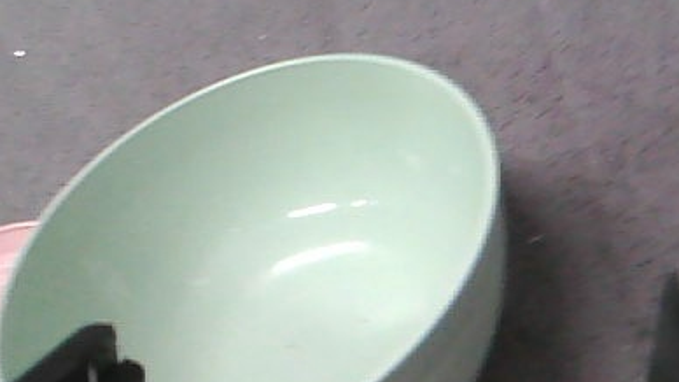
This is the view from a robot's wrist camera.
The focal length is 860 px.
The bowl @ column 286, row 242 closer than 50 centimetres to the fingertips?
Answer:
yes
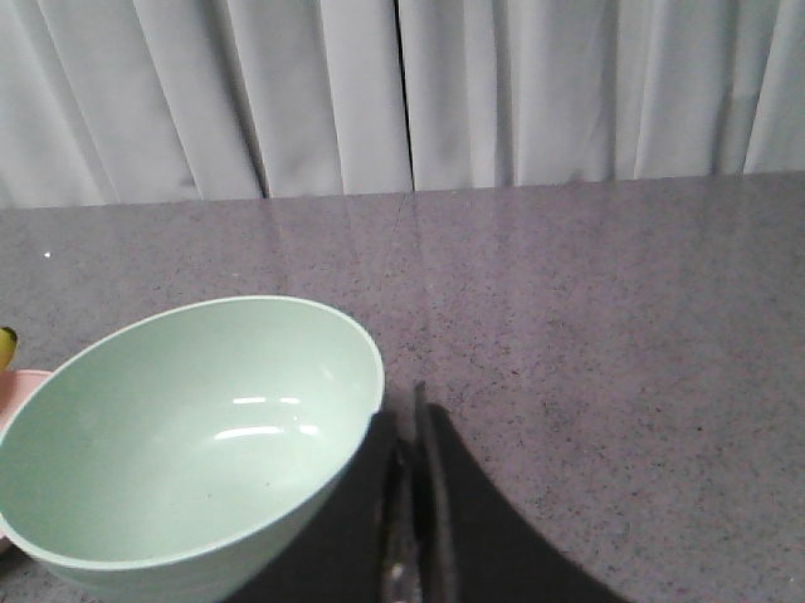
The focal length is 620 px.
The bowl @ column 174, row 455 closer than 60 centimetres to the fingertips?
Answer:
yes
